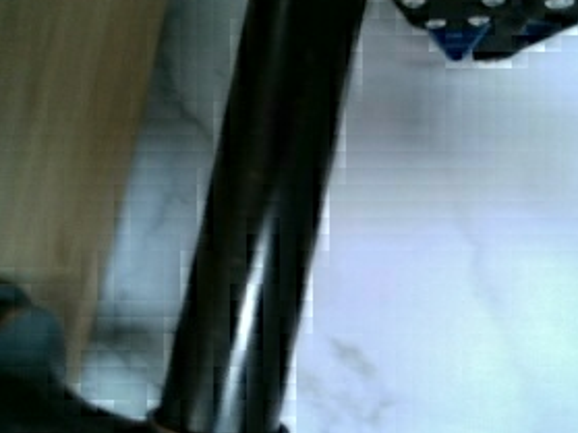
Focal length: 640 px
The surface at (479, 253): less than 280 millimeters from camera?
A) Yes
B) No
A)
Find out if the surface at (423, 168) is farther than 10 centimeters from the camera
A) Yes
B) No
A)
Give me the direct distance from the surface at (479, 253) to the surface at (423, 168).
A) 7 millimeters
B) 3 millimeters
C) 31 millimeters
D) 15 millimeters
C)
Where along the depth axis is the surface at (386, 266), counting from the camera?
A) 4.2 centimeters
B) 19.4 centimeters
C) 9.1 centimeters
B)
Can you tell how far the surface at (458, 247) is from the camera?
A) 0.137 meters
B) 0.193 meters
B)
